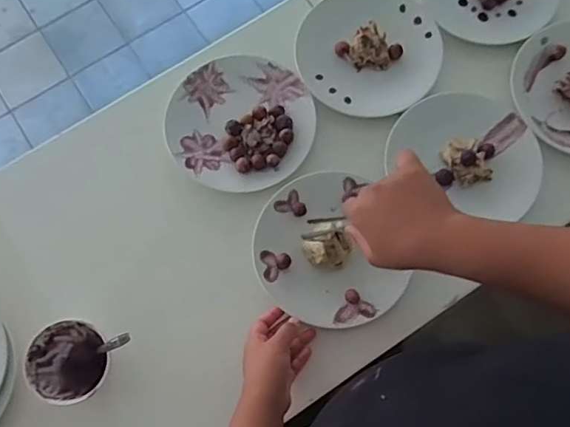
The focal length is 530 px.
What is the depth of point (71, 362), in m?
0.624
